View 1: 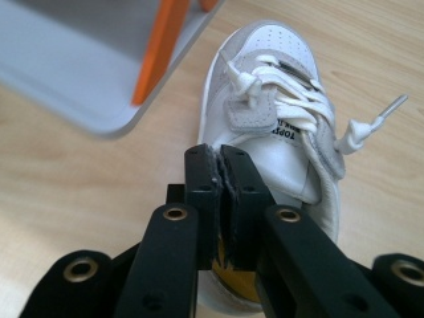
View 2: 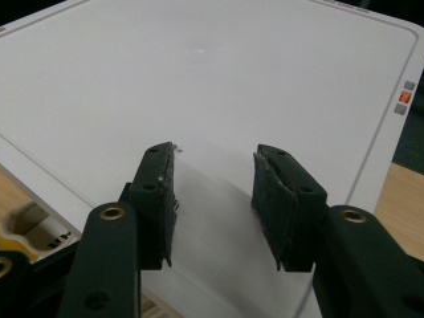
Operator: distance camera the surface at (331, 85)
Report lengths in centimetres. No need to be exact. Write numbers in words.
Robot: Seventeen centimetres.
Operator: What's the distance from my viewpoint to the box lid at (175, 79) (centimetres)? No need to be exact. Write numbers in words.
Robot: Sixteen centimetres.
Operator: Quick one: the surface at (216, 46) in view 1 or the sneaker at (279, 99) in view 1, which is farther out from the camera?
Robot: The surface at (216, 46) in view 1.
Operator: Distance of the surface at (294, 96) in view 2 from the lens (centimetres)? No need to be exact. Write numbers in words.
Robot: Sixteen centimetres.
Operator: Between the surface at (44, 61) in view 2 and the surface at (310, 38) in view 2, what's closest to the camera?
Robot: The surface at (44, 61) in view 2.
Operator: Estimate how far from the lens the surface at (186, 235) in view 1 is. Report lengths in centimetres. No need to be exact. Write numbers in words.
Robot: Six centimetres.
